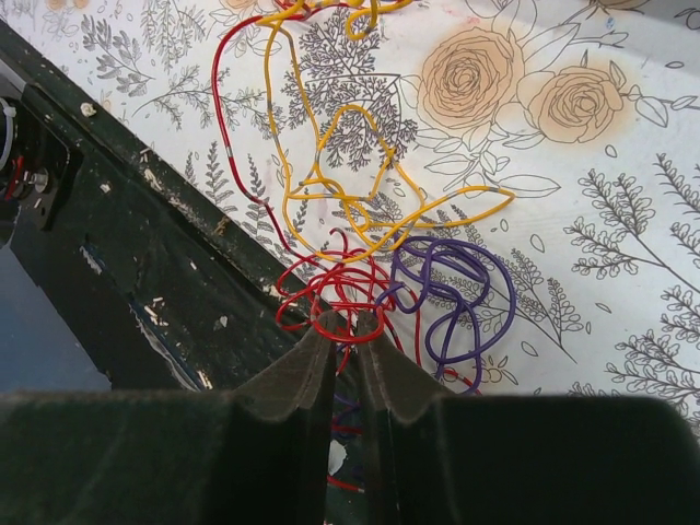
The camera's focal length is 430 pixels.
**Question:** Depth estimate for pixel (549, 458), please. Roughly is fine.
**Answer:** about 3 cm

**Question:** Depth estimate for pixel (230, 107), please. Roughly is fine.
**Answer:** about 23 cm

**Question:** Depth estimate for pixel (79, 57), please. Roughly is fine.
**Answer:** about 32 cm

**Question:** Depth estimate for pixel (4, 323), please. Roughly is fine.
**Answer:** about 36 cm

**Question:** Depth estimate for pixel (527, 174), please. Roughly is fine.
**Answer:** about 15 cm

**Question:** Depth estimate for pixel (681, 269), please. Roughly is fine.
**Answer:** about 13 cm

